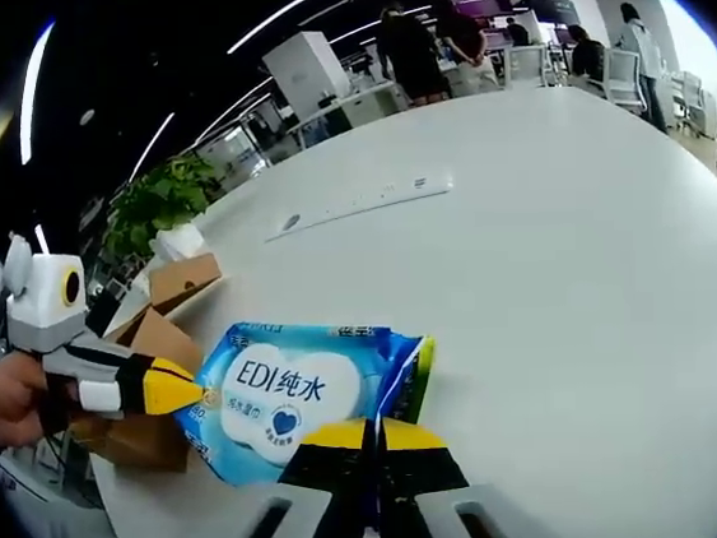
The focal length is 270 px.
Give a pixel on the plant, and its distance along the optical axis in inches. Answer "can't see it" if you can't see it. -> (158, 200), 20.5 in
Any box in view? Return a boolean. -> True
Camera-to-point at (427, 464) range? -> ~2.5 in.
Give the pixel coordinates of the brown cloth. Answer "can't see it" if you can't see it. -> can't see it
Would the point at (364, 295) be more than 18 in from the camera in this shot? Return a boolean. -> False
